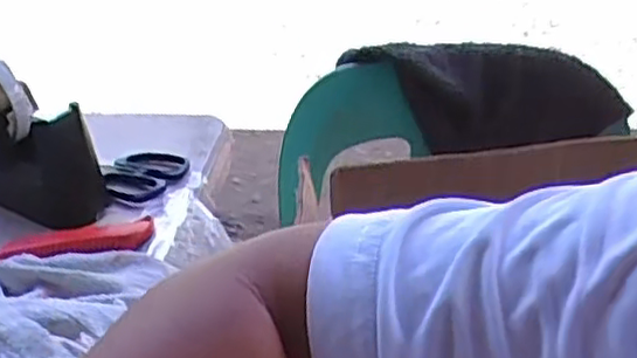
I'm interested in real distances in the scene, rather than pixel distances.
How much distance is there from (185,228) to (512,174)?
0.987 feet

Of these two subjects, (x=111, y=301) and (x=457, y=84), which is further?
(x=457, y=84)

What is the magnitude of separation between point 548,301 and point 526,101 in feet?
2.285

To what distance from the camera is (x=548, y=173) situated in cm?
71.5

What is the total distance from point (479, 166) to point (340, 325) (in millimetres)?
488

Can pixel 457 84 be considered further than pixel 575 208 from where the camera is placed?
Yes

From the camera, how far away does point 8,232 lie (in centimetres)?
67.2

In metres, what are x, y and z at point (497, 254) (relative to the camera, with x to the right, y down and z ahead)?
(0.052, 0.022, 0.225)

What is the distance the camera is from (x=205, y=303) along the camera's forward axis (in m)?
0.243

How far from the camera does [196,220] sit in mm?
684

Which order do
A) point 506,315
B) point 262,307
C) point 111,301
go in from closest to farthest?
point 506,315 < point 262,307 < point 111,301

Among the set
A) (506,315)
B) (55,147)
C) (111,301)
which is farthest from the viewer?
(55,147)

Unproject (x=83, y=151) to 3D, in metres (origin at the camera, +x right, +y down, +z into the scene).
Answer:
(-0.200, -0.023, 0.652)

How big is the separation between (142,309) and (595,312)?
13.7 centimetres

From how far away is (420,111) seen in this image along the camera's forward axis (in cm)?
86.3

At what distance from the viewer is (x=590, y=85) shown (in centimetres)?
87.7

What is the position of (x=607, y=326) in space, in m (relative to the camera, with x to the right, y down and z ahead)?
(0.074, 0.038, 0.197)

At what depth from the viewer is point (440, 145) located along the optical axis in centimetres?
89.6

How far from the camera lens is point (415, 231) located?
9.82 inches

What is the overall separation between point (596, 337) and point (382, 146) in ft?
2.181

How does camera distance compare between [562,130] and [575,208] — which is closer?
[575,208]

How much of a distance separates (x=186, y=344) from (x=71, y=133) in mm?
453

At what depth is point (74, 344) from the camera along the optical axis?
0.515 m
